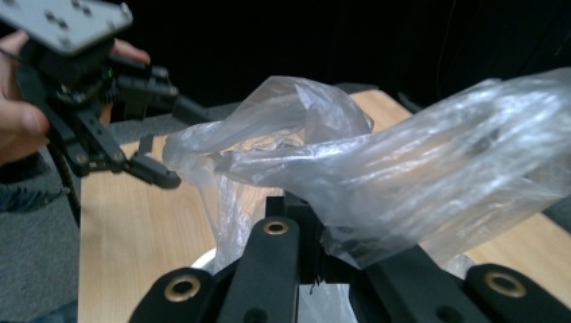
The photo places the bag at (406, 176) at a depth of 0.07 meters.
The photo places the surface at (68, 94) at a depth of 0.21 meters.
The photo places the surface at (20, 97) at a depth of 0.21 meters.
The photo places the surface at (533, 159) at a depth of 0.06 meters.
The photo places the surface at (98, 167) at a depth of 0.21 meters.
